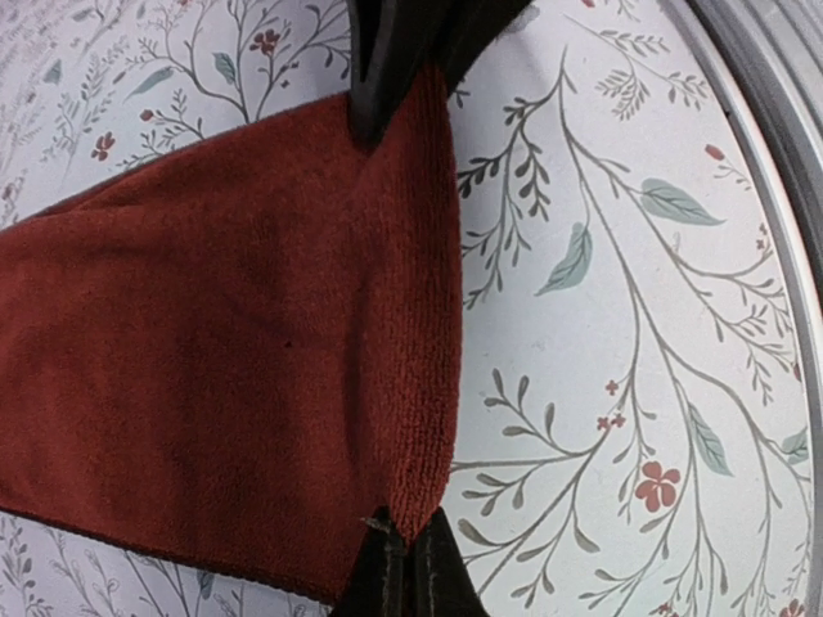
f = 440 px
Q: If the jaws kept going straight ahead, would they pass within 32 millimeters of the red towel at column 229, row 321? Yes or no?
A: no
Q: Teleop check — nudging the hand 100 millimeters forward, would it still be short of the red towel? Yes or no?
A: no
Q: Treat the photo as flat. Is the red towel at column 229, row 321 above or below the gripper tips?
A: above
